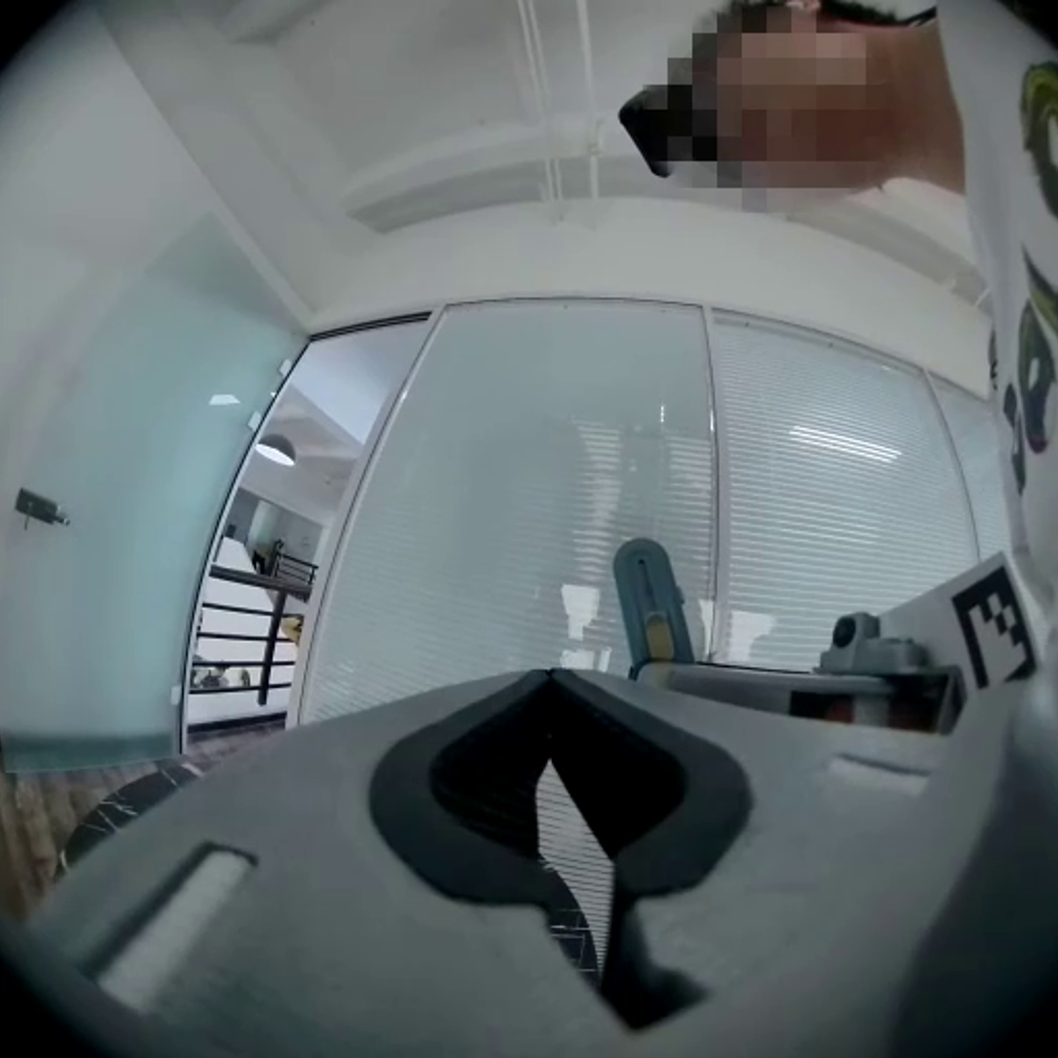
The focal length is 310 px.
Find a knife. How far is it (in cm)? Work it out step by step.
Pixel: (649, 606)
Edge pixels: (620, 610), (681, 597)
Apparent size = √((681 − 620)² + (610 − 597)²) = 62 px
Actual size ≈ 3.0 cm
Distance = focal length × actual size ÷ apparent size = 310 × 3.0 ÷ 62 = 15.0 cm
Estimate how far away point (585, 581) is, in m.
0.776
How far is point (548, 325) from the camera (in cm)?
109.3
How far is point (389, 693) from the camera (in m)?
0.741
